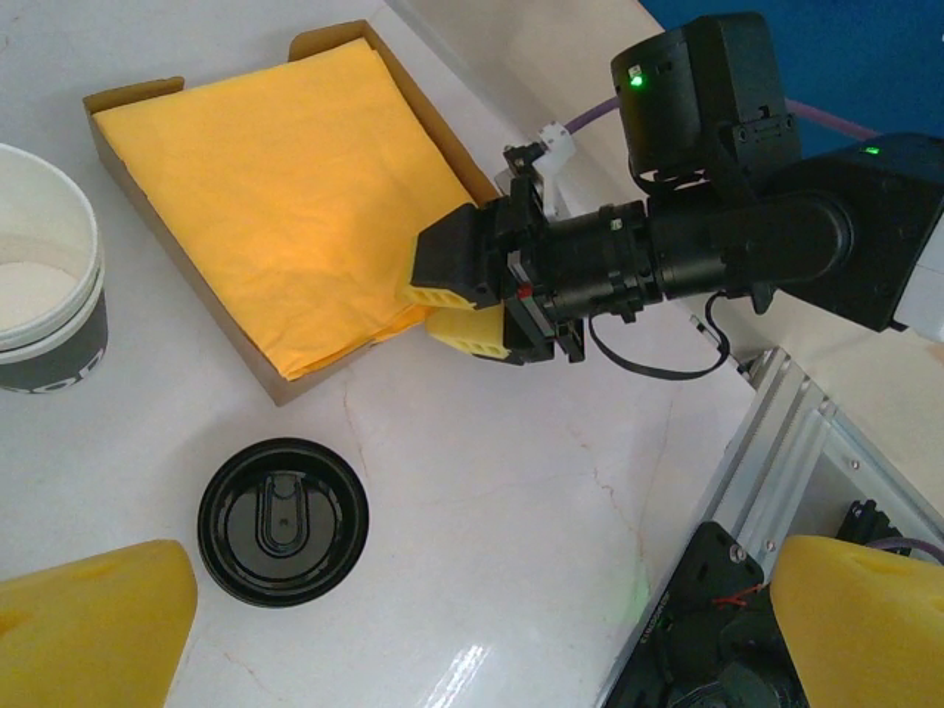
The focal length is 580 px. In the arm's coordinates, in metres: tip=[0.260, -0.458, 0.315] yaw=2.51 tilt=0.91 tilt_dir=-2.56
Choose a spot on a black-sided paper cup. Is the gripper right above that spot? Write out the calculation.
Black-sided paper cup: pixel (53, 320)
Going straight down, the gripper lands at: (287, 584)
Error right in the picture ≈ -0.112 m
Error up in the picture ≈ 0.097 m
Picture right, in the arm's axes = (cos(yaw), sin(yaw)) = (cos(2.51), sin(2.51)) = (-0.807, 0.590)
Picture up, in the arm's axes = (-sin(yaw), cos(yaw)) = (-0.590, -0.807)
Move = error right × picture right + error up × picture up = -0.112 × (-0.807, 0.590) + 0.097 × (-0.590, -0.807) = (0.033, -0.144) m
Target = tip + move = (0.260, -0.458) + (0.033, -0.144) = (0.293, -0.602) m
Distance to move = √(0.033² + (-0.144)²) = 0.148 m
Lined up (within 0.02 m)? 0.148 ≥ 0.02, so no
